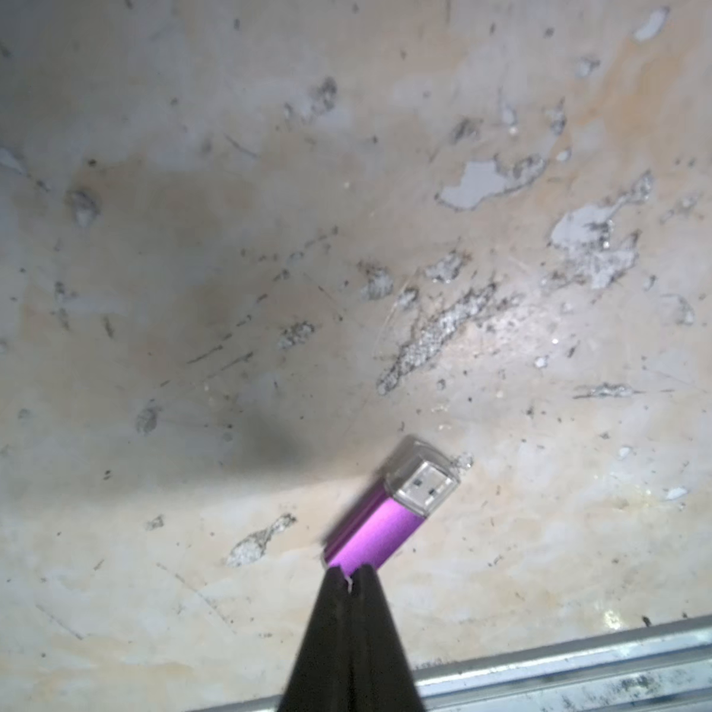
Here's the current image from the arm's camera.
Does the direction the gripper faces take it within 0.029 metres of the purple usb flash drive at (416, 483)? Yep.
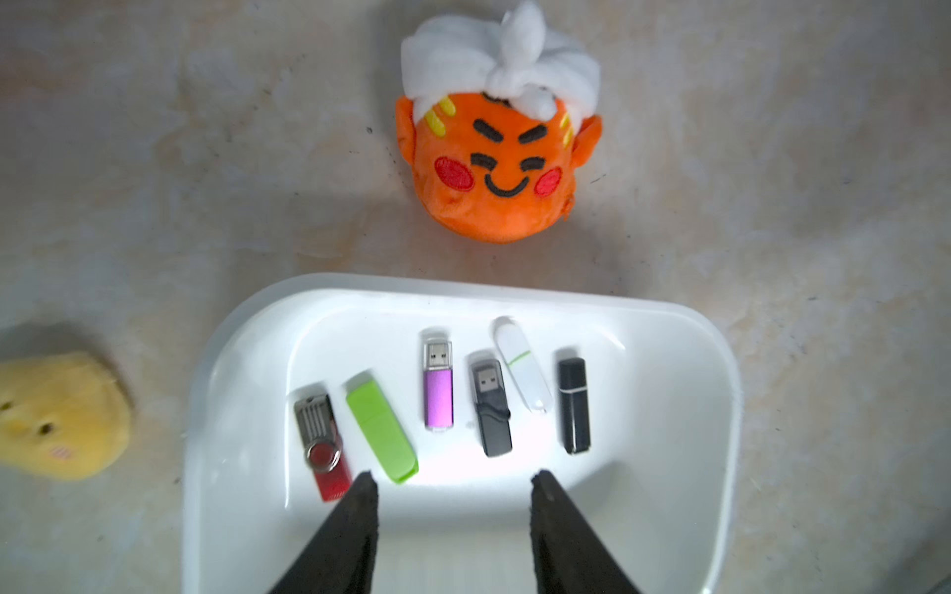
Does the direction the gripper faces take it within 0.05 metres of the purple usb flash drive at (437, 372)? Yep.
